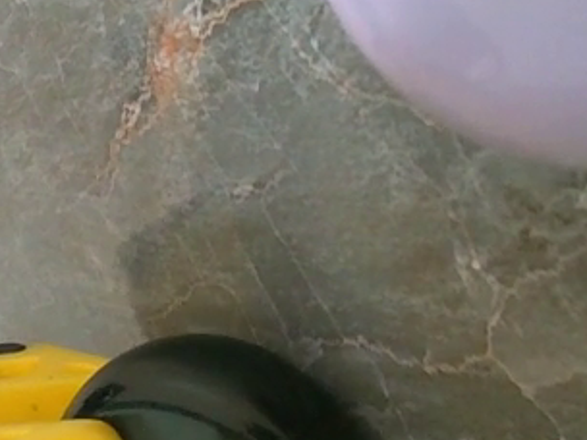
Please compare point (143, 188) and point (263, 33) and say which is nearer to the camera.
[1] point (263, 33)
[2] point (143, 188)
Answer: [1] point (263, 33)
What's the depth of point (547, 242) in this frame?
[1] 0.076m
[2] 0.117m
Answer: [1] 0.076m
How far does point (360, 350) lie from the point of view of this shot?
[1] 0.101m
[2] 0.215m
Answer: [1] 0.101m
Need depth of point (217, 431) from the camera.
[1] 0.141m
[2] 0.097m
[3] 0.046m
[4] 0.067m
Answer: [2] 0.097m
